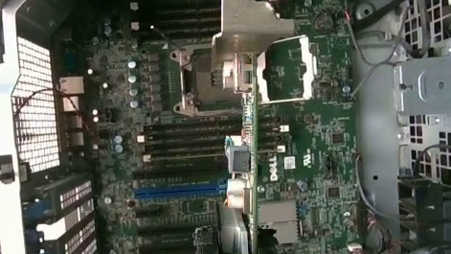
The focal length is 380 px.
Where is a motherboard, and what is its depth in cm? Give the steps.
Position in the image: (165, 117)
Edges: (89, 137), (355, 128)
Size in the image = √((355 - 89)² + (137 - 128)²) = 266 px
Actual size ≈ 28.4 cm
Distance from the camera = focal length × actual size / size in the image = 380 × 28.4 / 266 = 40.6 cm
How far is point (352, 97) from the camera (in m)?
0.389
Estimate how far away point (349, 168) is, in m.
0.409
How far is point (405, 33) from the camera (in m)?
0.410
